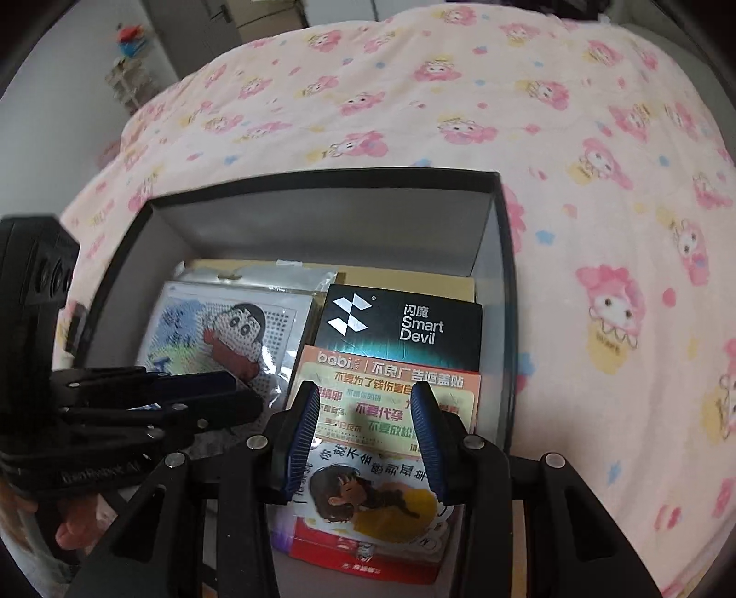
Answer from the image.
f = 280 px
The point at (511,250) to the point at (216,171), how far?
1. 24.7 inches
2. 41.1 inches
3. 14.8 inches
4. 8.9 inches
3
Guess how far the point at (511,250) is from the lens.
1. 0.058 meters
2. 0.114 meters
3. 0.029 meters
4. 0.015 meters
2
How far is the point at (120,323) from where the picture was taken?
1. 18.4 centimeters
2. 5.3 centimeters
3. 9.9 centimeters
1
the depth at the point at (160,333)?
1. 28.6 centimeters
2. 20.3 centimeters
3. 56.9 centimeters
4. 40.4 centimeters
2
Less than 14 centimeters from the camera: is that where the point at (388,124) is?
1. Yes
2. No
2
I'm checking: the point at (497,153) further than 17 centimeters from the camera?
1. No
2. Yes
2
